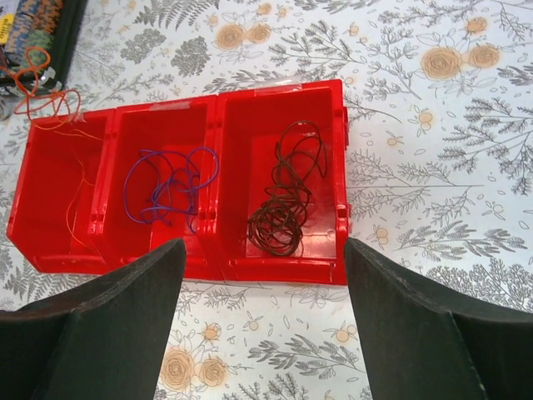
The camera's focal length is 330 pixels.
- How far ahead of the fingertips, along the gripper's axis, is the red tray located at [241, 124]?
A) 20.7 cm B) 45.5 cm
- A
- Does the red tray located at [241, 124] appear on the left or right relative to the tool tip?
A) left B) right
- A
